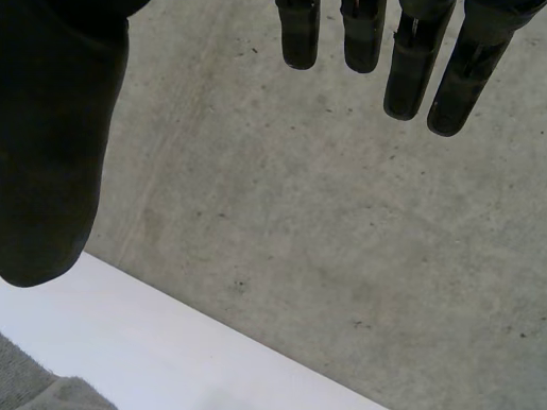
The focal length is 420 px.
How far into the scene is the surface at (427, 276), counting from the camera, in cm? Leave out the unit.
64.5
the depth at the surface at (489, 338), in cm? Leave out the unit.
63.9
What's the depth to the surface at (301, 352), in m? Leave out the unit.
0.688
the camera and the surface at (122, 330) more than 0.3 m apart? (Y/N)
Y.
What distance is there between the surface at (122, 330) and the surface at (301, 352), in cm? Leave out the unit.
28.9
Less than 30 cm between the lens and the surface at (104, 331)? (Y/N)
N.
